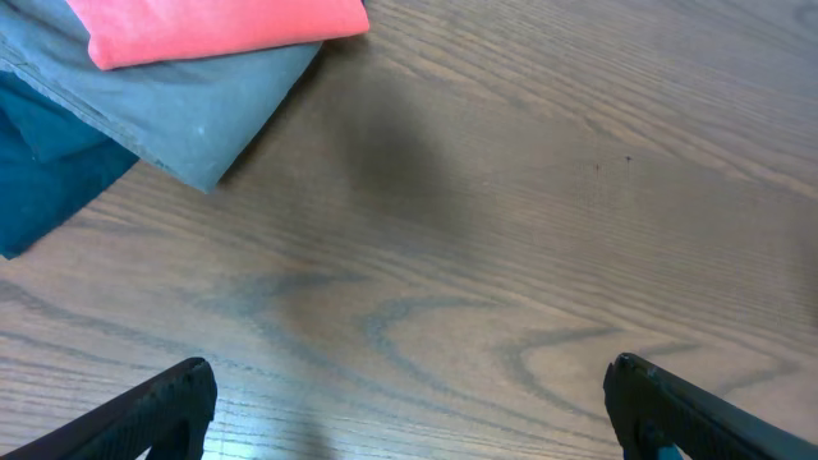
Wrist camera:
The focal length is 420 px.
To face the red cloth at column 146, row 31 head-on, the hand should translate 0.14 meters to the left and 0.07 meters up.
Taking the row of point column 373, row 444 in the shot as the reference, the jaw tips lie above it.
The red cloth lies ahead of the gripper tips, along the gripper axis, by 0.16 meters.
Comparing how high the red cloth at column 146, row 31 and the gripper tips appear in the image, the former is higher.
